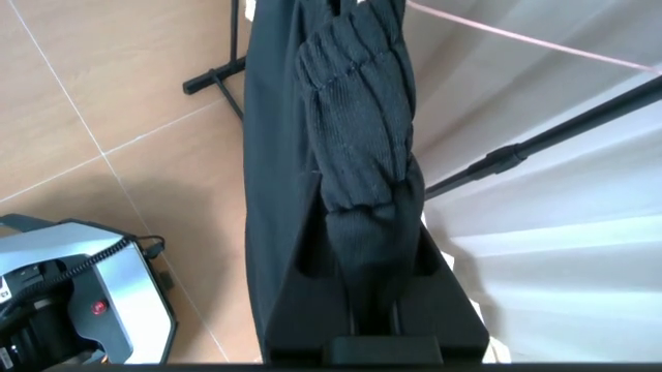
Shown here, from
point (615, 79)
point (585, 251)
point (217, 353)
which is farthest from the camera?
point (217, 353)

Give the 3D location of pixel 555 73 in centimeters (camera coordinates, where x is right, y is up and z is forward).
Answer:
(41.6, 20.7, 60.9)

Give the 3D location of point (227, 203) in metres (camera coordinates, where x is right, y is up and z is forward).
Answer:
(-0.356, -0.058, 1.160)

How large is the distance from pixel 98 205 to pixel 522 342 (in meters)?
1.490

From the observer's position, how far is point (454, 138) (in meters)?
0.927

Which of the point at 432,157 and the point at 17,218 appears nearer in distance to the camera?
the point at 17,218

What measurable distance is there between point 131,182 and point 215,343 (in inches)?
23.07

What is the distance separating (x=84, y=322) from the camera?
771mm

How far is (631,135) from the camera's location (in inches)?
22.31

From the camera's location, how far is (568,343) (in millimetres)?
979

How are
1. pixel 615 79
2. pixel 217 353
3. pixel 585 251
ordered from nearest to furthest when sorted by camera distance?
pixel 615 79, pixel 585 251, pixel 217 353

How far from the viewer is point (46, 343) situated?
0.742m

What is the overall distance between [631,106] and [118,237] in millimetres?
970

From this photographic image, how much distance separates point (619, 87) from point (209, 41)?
1279 mm

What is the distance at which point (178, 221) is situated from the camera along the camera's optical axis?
3.607 ft

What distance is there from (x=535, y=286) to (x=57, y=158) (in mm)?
1500

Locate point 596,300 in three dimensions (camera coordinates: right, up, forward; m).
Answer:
(0.653, -0.280, 0.809)

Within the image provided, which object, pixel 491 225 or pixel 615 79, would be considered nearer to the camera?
pixel 615 79

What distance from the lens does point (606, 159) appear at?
0.619 meters

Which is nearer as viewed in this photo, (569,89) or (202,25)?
(569,89)

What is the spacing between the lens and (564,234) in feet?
2.581

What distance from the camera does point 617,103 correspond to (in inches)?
13.17

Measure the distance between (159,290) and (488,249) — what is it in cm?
95.5
